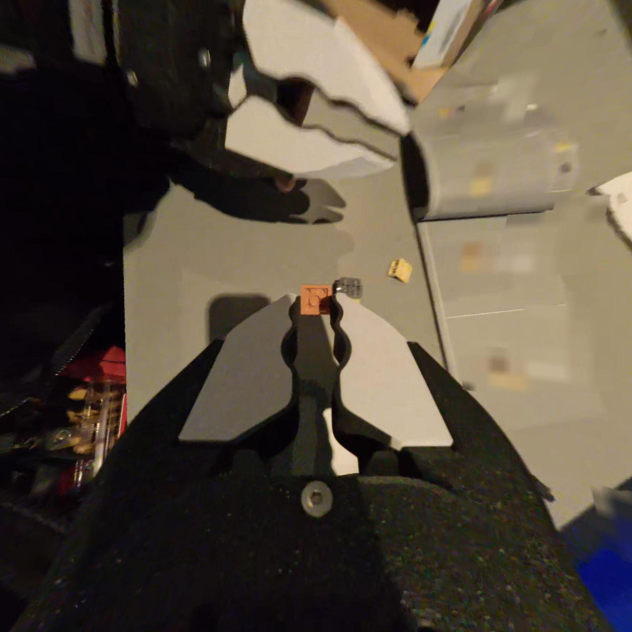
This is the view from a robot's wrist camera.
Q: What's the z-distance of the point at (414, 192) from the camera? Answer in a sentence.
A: The estimated depth of the point at (414, 192) from the camera is 24.5 centimeters.
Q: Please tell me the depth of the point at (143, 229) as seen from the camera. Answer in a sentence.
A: The range from the camera to the point at (143, 229) is 21.3 centimeters.
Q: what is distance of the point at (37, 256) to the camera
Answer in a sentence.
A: Relative to the camera, the point at (37, 256) sits at a depth of 16.6 centimeters.
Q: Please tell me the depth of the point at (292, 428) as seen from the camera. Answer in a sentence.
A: The depth at the point at (292, 428) is 7.5 centimeters.
